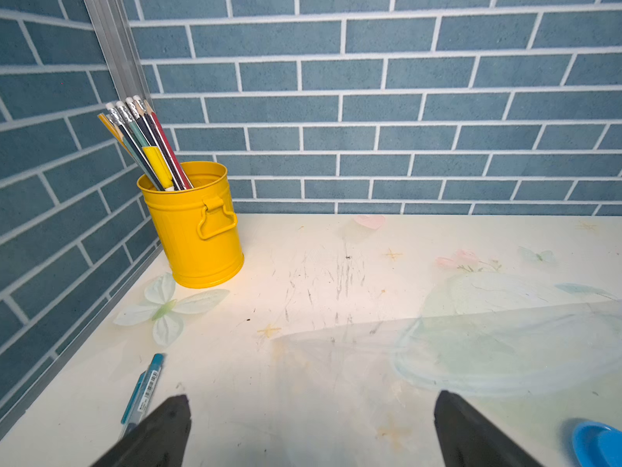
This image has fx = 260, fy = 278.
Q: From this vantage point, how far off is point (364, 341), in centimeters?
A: around 26.4 cm
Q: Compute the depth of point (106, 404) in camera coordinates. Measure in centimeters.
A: around 22.4 cm
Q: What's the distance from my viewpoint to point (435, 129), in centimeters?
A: around 43.5 cm
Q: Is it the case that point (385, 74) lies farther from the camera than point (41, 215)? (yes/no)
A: yes
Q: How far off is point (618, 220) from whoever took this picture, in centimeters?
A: around 45.1 cm
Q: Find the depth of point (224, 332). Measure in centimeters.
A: around 27.8 cm
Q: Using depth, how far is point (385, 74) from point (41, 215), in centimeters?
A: around 47.5 cm
